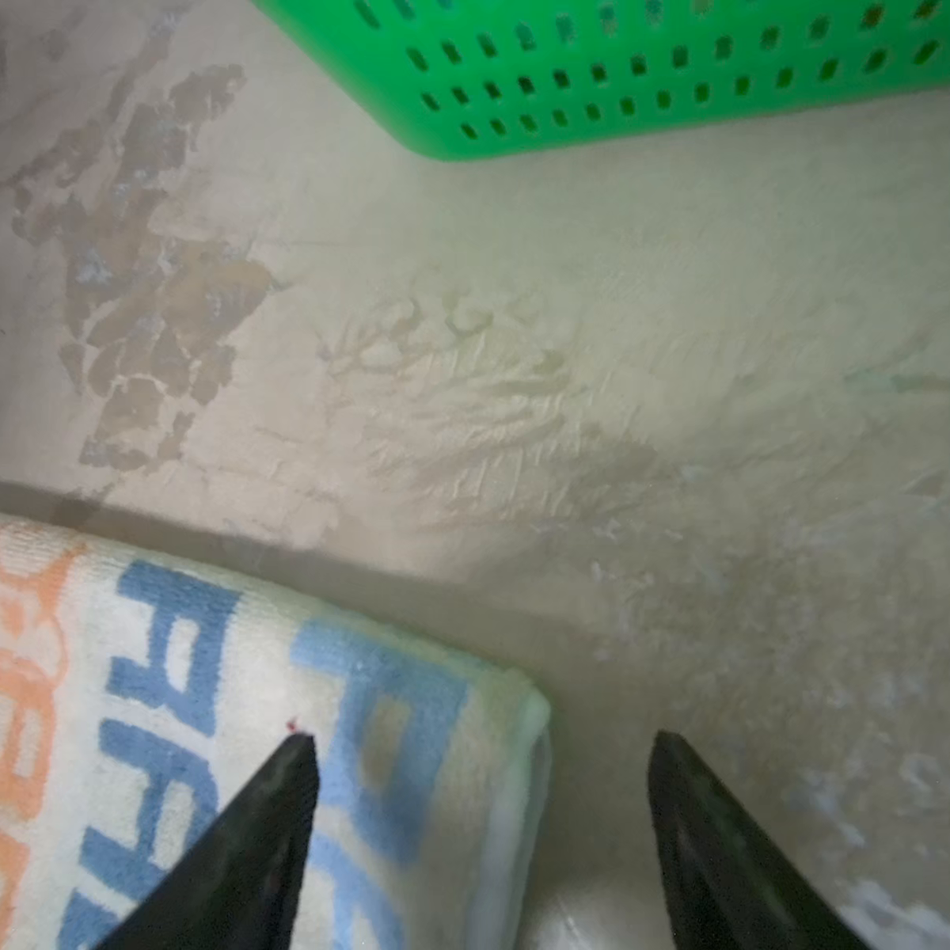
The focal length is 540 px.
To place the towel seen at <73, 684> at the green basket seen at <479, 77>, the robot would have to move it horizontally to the right in the image.
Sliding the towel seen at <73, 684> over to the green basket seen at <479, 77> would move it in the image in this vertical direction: up.
